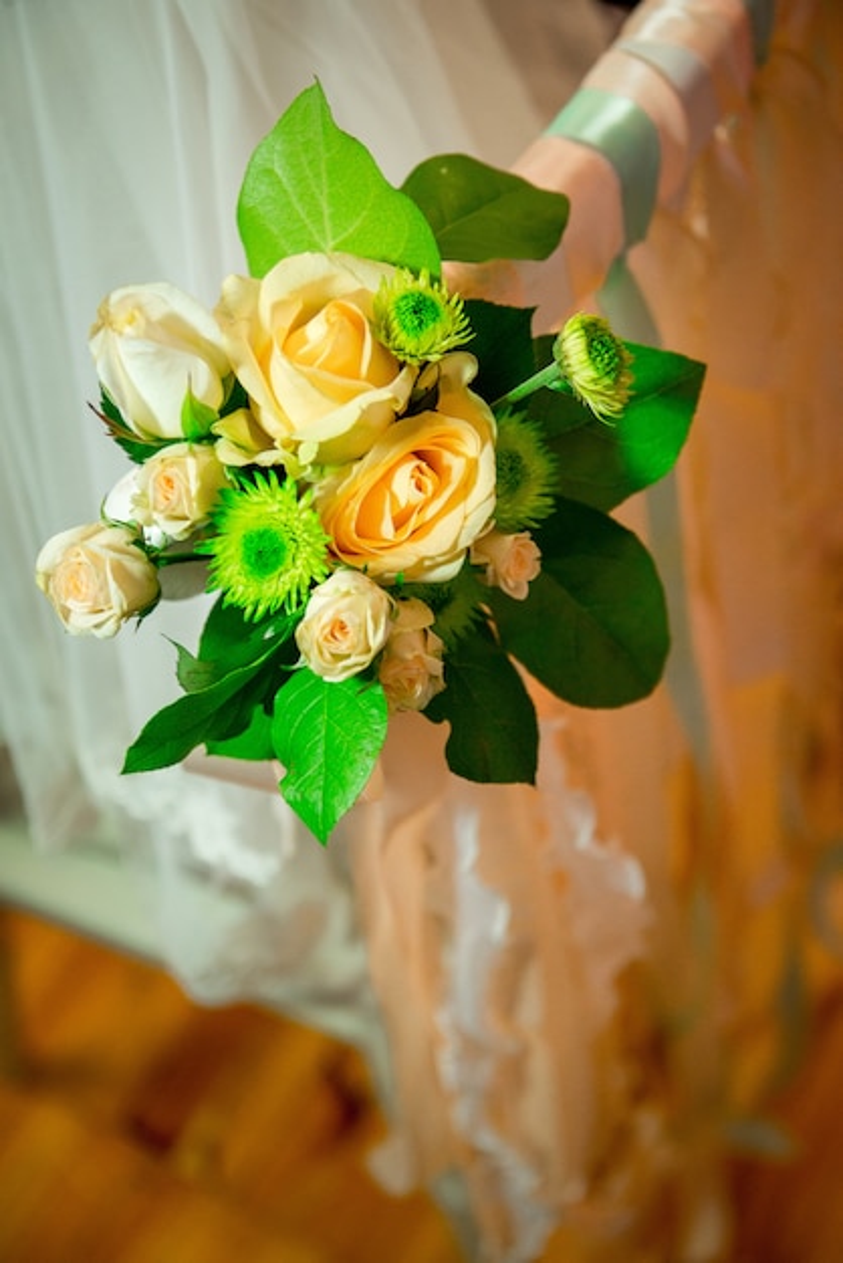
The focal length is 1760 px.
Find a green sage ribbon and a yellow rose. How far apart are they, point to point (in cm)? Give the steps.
Green sage ribbon: pixel (618, 148), depth: about 63.1 cm
Yellow rose: pixel (418, 489), depth: about 51.1 cm
Offset across the image: about 15.0 cm
Depth offset = 63.1 - 51.1 = 12.0 cm
Total distance = sqrt(offset across the image^2 + depth offset^2) = sqrt(15.0^2 + 12.0^2) = 19.2 cm
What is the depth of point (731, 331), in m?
0.814
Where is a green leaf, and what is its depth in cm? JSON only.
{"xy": [589, 612], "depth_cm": 60.5}
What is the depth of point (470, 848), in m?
0.696
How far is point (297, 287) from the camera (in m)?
0.519
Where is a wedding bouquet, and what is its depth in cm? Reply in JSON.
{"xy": [376, 479], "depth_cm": 51.3}
